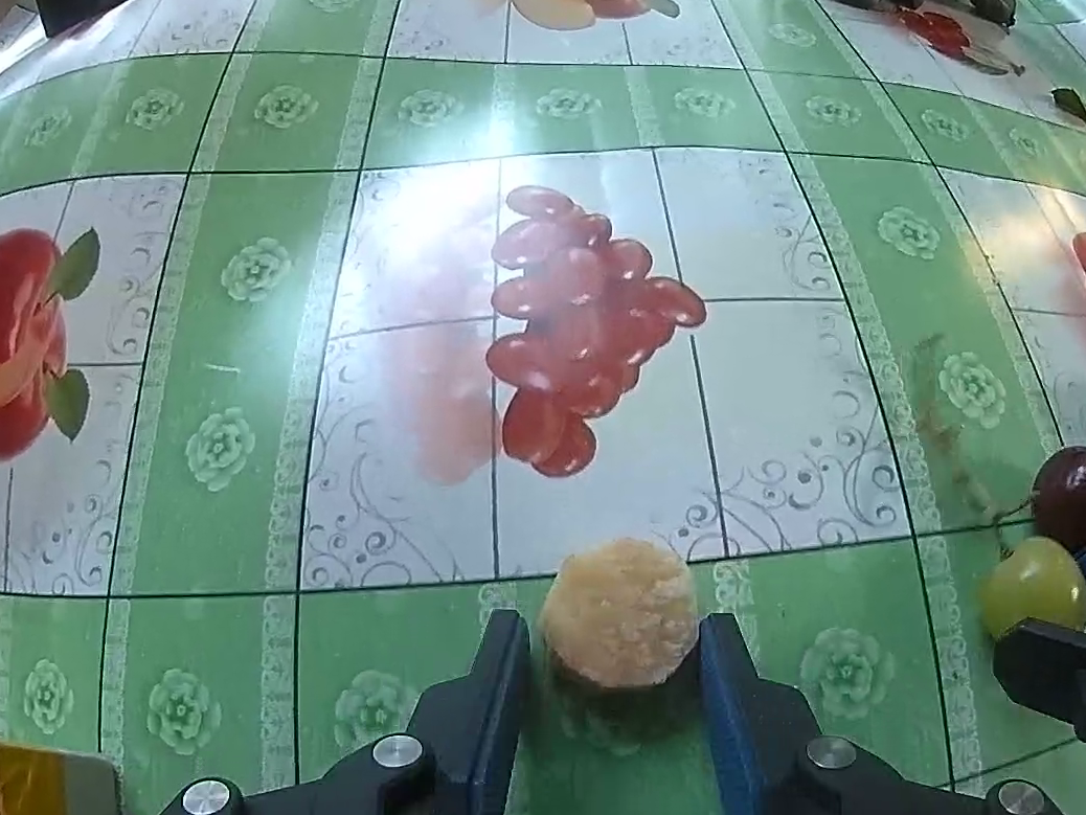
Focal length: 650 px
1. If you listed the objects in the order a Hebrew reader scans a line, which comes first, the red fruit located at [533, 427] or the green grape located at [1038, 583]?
The green grape
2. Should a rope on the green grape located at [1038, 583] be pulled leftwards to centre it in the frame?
Yes
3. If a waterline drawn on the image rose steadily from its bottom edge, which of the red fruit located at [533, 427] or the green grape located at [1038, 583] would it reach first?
The green grape
